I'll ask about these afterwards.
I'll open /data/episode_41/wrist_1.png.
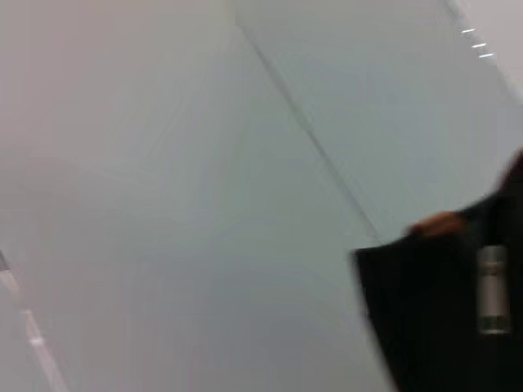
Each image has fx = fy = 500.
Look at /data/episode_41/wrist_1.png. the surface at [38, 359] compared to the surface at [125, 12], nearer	The surface at [38, 359]
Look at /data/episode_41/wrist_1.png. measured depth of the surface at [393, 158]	26.9 inches
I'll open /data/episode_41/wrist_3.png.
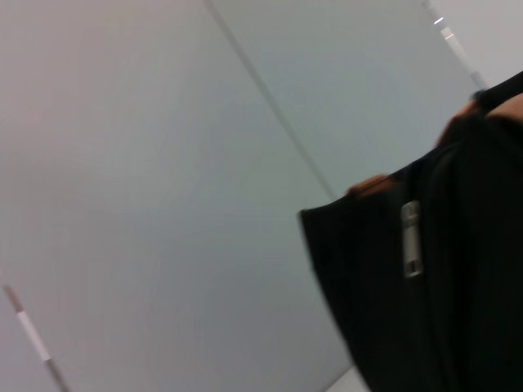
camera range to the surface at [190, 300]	21.6 inches
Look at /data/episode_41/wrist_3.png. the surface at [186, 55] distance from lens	25.7 inches
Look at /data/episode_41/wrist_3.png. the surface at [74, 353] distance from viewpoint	19.3 inches
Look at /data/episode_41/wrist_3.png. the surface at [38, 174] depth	20.9 inches
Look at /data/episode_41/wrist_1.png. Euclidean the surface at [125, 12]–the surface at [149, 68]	3.3 inches
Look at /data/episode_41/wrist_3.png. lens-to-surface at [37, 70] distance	22.4 inches
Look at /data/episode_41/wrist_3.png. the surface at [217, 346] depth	21.5 inches
